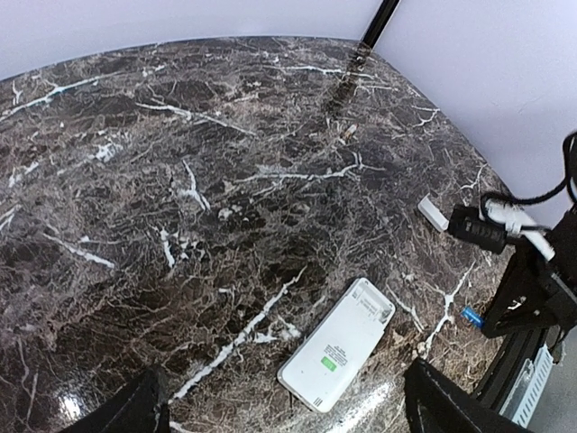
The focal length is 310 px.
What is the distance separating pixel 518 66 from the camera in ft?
1.660

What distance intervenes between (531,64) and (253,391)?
2.654ft

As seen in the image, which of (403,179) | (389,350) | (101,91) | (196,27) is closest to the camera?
(389,350)

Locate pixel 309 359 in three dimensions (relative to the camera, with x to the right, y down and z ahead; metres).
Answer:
(0.024, 0.119, 0.240)

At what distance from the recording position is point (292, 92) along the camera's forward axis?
1.569ft

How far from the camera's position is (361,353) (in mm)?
256

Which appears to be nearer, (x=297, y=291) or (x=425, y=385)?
(x=425, y=385)

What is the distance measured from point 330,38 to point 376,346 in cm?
70.2

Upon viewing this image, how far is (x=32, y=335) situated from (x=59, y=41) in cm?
45.7

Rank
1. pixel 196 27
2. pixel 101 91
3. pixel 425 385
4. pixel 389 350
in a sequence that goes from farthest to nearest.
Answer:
pixel 196 27 > pixel 101 91 > pixel 389 350 > pixel 425 385

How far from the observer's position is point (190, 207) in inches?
12.08

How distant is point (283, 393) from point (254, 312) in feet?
0.253

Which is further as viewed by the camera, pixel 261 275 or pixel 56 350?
pixel 261 275

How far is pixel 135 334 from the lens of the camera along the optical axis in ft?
0.737

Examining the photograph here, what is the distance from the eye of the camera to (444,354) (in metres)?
0.297

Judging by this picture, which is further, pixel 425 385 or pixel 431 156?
pixel 431 156

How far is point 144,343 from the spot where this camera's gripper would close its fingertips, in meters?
0.180

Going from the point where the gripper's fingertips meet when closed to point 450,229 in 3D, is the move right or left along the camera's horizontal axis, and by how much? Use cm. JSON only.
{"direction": "right", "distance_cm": 14.2}

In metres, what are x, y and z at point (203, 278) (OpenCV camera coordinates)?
(-0.070, 0.055, 0.271)

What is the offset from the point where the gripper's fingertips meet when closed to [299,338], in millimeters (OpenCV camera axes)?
(15, 56, 174)

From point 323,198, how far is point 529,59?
62.4 cm

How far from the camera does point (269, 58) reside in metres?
0.524

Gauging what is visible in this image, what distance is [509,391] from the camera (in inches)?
11.29

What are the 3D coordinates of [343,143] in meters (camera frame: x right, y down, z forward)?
(0.093, -0.108, 0.440)

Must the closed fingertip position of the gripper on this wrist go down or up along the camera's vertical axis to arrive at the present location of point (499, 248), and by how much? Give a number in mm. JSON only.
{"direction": "up", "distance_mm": 29}

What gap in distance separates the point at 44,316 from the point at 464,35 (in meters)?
0.935

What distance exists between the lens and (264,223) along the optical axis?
32.3 centimetres
